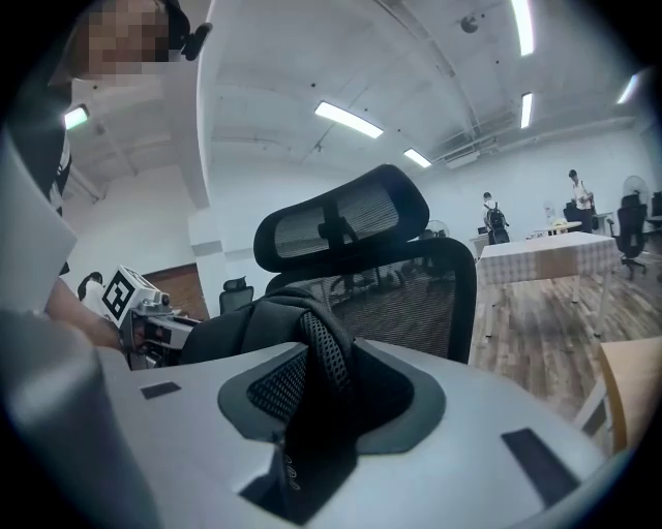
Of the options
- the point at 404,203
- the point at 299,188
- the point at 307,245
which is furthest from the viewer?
the point at 299,188

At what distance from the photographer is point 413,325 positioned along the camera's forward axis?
0.303 metres

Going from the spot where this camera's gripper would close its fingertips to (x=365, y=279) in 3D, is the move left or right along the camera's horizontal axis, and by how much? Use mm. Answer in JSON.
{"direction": "right", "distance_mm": 80}

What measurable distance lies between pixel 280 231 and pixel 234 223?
2.373m

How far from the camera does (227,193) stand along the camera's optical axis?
82.43 inches

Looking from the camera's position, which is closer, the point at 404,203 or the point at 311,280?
the point at 404,203

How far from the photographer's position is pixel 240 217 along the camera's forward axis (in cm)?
222.2

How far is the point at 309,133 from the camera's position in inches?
90.17

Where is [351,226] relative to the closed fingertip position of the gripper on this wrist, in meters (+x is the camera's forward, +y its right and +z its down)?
(0.202, 0.043, -0.129)

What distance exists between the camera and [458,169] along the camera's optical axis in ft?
10.929

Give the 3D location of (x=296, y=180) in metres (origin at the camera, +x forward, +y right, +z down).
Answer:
(2.800, -0.717, -1.649)

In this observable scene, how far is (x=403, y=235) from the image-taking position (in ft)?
0.822

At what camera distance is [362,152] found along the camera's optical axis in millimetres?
3144

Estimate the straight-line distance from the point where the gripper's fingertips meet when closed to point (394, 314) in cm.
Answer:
26.4

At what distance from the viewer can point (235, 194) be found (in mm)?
2172

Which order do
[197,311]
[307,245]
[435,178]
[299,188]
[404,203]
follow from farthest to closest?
[435,178] → [299,188] → [197,311] → [307,245] → [404,203]

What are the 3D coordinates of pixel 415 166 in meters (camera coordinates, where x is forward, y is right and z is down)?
(4.078, 2.550, -3.043)

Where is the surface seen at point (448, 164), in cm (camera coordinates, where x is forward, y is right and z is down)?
(329.5, 316.6, -275.1)

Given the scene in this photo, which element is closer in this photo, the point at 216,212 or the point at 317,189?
the point at 216,212

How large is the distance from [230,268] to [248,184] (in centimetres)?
142.7

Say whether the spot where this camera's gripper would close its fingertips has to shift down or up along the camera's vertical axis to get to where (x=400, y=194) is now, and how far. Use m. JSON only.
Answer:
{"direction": "up", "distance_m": 0.169}

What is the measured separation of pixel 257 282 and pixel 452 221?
5247 millimetres

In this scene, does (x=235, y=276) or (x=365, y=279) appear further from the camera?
(x=235, y=276)

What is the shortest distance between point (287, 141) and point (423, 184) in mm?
4250

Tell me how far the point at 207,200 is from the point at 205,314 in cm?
161.0

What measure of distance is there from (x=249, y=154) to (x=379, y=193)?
3.131 m

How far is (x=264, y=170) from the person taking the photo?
2.438 metres
